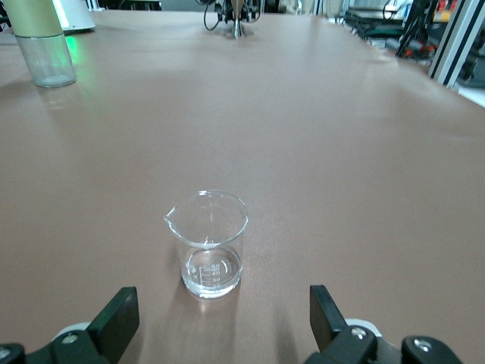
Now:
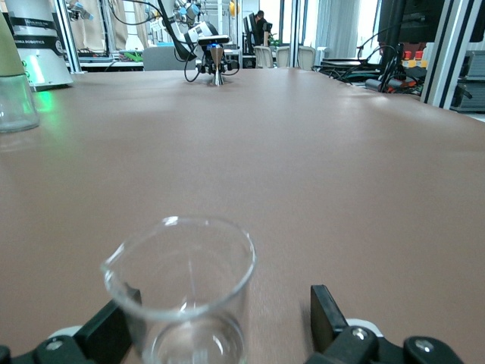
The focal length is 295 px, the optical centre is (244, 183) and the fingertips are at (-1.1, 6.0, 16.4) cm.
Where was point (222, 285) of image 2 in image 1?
[229, 230]
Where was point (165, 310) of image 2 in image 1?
[195, 242]
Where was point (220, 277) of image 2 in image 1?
[228, 225]
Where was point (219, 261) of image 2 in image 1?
[228, 215]
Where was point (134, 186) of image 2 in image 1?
[163, 149]
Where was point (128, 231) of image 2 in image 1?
[162, 188]
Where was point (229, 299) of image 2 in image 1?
[233, 240]
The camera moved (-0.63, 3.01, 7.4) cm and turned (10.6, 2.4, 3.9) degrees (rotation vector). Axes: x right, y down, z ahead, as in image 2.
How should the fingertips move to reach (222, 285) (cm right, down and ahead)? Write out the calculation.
Match in image 1: (229, 230)
Lens distortion: small
With the camera's turn undone = (229, 230) rotated by (-10.6, -2.4, -3.9) degrees = (221, 290)
Parallax in y = 290 - 285 = 5 px, too small to triangulate
Depth by eye ≈ 16.7 cm
Right of the camera = (x - centre x) × depth / focal length = (222 - 244) × 16.7 / 295 = -1.2 cm
Down from the camera = (y - centre y) × depth / focal length = (285 - 183) × 16.7 / 295 = 5.8 cm
Offset = (right, down, depth) - fingertips = (-1.2, 5.8, 16.7) - (-1.1, 6.0, 16.4) = (-0.1, -0.2, 0.3) cm
Between the fingers? yes
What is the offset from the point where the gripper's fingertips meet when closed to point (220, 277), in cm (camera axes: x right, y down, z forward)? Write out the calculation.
Match in image 1: (228, 225)
Lens distortion: small
With the camera's turn undone = (228, 225) rotated by (-10.6, -2.4, -3.9) degrees = (219, 285)
Parallax in y = 285 - 277 = 8 px, too small to triangulate
Depth by eye ≈ 17.3 cm
Right of the camera = (x - centre x) × depth / focal length = (220 - 244) × 17.3 / 295 = -1.4 cm
Down from the camera = (y - centre y) × depth / focal length = (277 - 183) × 17.3 / 295 = 5.5 cm
Offset = (right, down, depth) - fingertips = (-1.4, 5.5, 17.3) - (-1.1, 6.0, 16.4) = (-0.3, -0.5, 0.9) cm
Between the fingers? maybe
